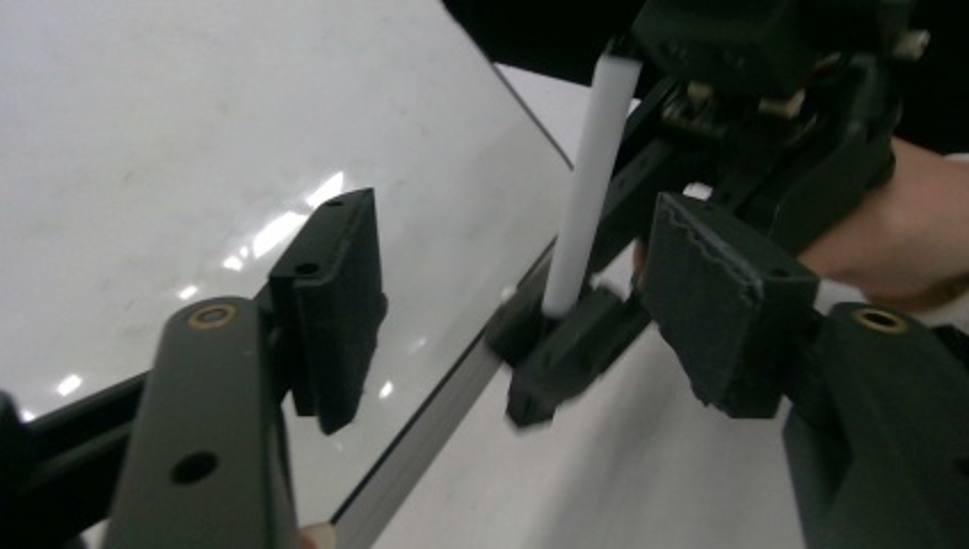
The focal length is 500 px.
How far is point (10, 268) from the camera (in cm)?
15.8
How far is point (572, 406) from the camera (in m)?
0.26
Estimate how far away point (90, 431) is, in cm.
6.9
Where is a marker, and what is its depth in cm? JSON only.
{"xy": [588, 181], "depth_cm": 13.6}
